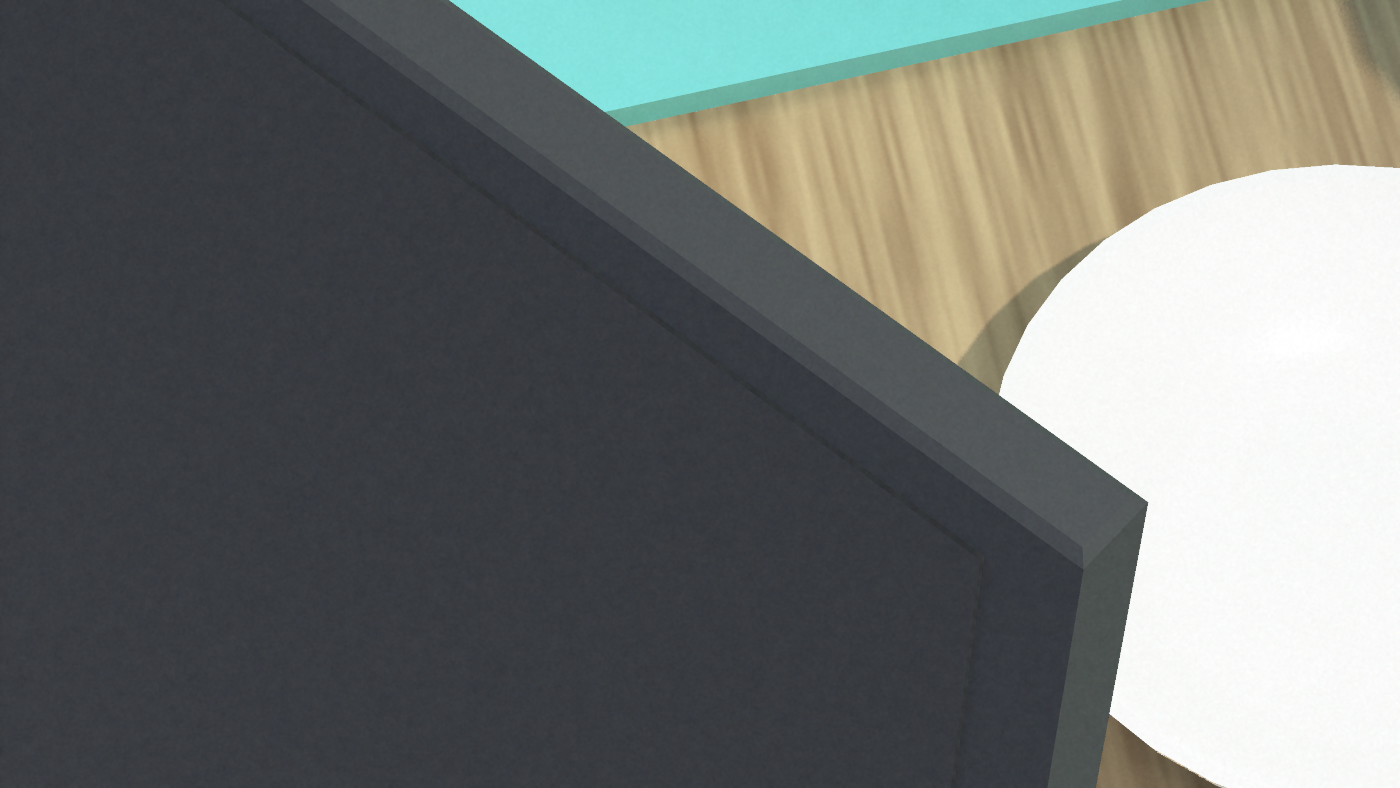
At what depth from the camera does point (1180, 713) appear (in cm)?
89.7

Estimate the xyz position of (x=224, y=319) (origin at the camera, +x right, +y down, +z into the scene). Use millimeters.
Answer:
(-44, -7, 447)

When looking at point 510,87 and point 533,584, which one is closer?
point 510,87

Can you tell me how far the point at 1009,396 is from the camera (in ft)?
2.989

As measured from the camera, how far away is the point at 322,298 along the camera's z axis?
428mm

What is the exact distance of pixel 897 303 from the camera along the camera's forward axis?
3.149ft

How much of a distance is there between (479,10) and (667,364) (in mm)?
607

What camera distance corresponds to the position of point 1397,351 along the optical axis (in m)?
0.947

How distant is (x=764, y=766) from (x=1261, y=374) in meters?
0.527

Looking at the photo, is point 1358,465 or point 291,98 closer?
point 291,98

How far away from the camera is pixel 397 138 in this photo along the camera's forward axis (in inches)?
15.57

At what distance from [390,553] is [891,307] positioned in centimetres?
50.7

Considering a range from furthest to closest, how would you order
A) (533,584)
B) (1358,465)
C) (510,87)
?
(1358,465) → (533,584) → (510,87)

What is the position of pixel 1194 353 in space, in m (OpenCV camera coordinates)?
(0.097, -0.008, 0.942)

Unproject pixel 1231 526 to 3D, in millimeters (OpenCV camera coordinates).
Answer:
(103, 26, 928)

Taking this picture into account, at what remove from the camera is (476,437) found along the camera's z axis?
42.5 cm

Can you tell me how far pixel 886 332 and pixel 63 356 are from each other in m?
0.134

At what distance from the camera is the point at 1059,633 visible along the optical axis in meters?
0.374

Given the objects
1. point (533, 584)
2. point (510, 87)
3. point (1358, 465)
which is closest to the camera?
point (510, 87)

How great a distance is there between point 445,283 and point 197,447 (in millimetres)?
73

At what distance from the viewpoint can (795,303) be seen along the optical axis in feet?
1.231

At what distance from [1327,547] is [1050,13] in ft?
0.444
